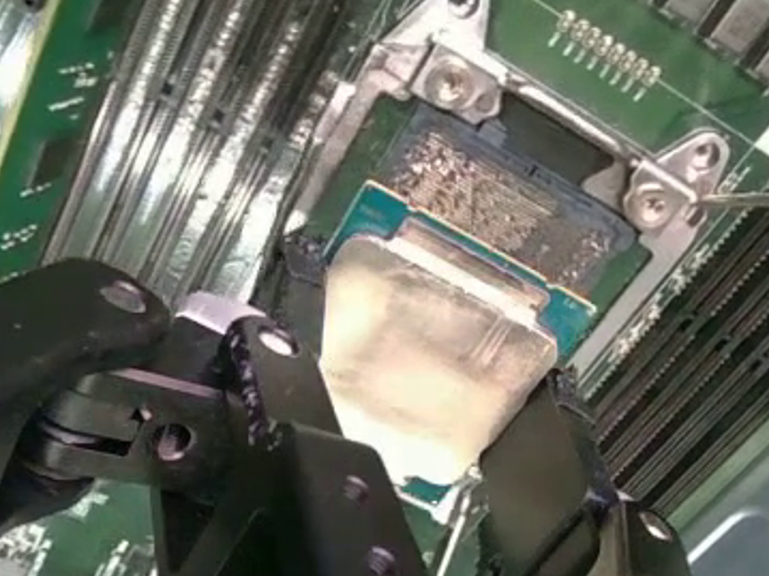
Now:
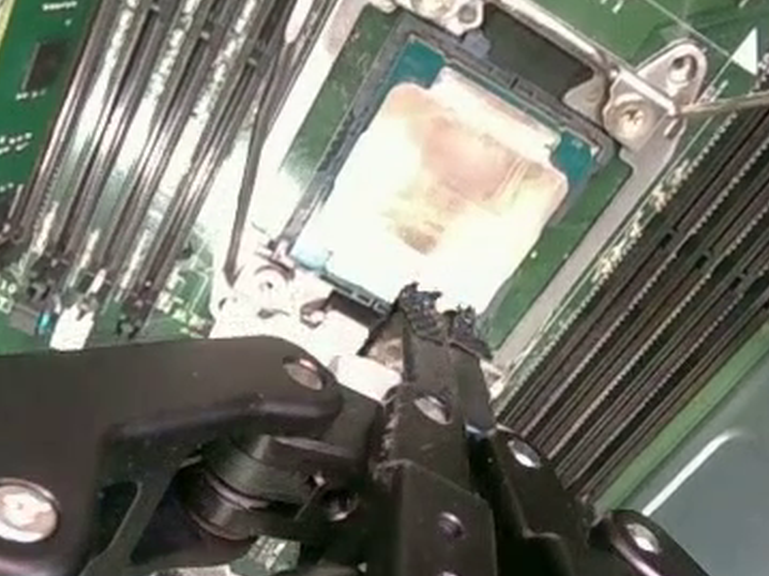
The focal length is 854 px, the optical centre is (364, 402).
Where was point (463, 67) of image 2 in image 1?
[479, 155]
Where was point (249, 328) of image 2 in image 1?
hidden
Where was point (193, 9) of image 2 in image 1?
[203, 97]
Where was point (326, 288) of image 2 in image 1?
hidden
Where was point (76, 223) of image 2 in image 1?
hidden
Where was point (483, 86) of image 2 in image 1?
[499, 174]
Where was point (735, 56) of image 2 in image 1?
[758, 143]
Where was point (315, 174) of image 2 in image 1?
hidden
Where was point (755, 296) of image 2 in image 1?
out of view
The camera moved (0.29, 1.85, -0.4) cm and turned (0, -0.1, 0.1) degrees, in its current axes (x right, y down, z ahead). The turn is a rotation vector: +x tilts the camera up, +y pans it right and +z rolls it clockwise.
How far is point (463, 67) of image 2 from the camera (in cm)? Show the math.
Match in image 1: (479, 155)
Lens distortion: small
Corrected for the turn = (479, 155) rotated by (0, 0.1, -0.1) degrees = (480, 155)
Shift in y = 155 - 67 = 88 px
Pixels from centre = 155 - 402 = -247 px
Depth = (focal length * move down - pixels from centre * move ahead) / shift = (854 * 1.85 - (-247) * (-0.4)) / 88 = (1579.9 - 98.8) / 88 = 1481.1 / 88 = 16.8 cm
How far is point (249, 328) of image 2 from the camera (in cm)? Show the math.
Match in image 1: hidden, so can't triangulate
Depth ~ 19.7 cm
